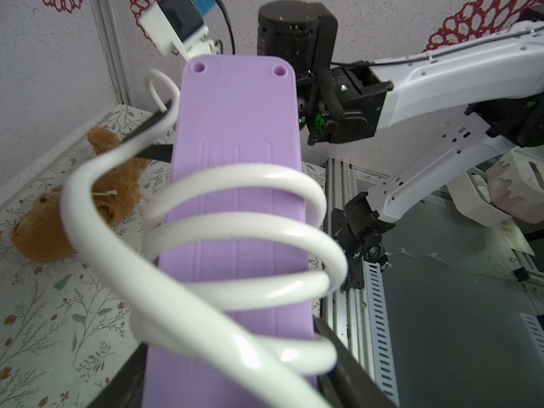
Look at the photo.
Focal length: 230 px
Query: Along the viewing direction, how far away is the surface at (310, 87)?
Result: Measured from the camera, the surface at (310, 87) is 233 millimeters away.
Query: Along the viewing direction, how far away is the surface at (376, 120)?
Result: Measured from the camera, the surface at (376, 120) is 263 millimeters away.
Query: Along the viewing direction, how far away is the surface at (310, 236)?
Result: Measured from the camera, the surface at (310, 236) is 63 millimeters away.
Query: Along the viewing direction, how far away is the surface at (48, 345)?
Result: Measured from the camera, the surface at (48, 345) is 322 millimeters away.
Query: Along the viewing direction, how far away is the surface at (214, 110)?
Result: Measured from the camera, the surface at (214, 110) is 82 millimeters away.
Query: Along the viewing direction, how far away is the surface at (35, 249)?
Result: Measured from the camera, the surface at (35, 249) is 340 millimeters away.
